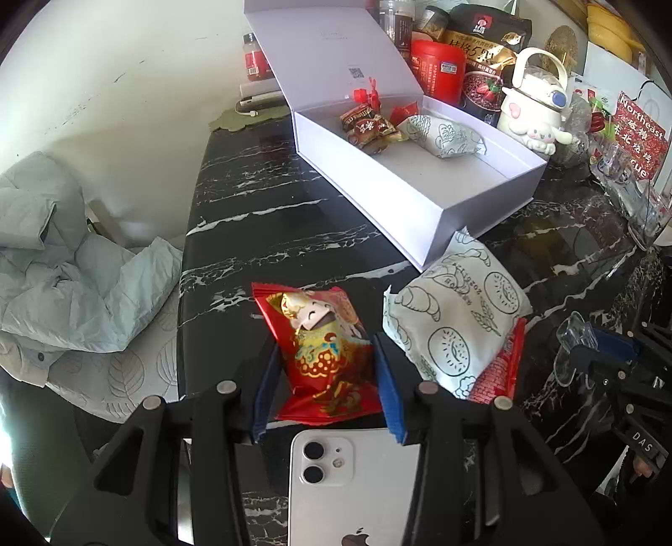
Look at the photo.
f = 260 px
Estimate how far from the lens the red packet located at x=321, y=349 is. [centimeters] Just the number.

9.8

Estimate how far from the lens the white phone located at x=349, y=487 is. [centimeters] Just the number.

9.8

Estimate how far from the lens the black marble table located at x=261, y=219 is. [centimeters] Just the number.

23.3

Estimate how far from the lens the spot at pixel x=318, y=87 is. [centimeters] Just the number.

26.8

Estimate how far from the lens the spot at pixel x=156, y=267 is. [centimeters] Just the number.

49.7

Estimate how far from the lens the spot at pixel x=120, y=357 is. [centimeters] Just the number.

40.1

